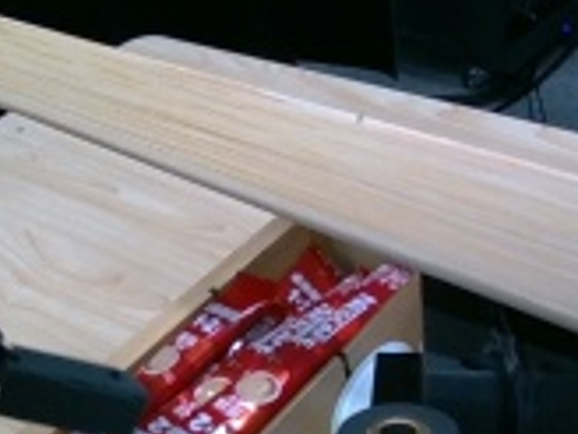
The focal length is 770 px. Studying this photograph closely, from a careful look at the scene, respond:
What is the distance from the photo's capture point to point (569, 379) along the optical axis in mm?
74

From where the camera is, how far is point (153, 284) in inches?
17.88

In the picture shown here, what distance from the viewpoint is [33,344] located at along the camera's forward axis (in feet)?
1.44

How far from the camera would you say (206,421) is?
0.26 meters

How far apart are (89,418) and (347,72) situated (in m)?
1.69

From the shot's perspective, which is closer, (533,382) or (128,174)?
(533,382)

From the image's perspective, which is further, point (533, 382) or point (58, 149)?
point (58, 149)

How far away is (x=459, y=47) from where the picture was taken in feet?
5.58

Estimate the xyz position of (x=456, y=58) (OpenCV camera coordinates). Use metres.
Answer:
(0.380, -0.357, 1.727)

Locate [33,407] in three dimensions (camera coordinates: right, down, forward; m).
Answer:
(-0.071, 0.054, 0.226)

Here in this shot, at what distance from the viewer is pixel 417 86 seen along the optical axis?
177.6 centimetres

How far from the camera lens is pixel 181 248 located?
0.47 m

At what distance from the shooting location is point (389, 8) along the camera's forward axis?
174.4 cm

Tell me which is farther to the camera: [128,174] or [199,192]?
[128,174]

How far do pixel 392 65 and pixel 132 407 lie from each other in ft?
5.51

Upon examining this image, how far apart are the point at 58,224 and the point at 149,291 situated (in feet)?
0.36

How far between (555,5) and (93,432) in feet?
5.67
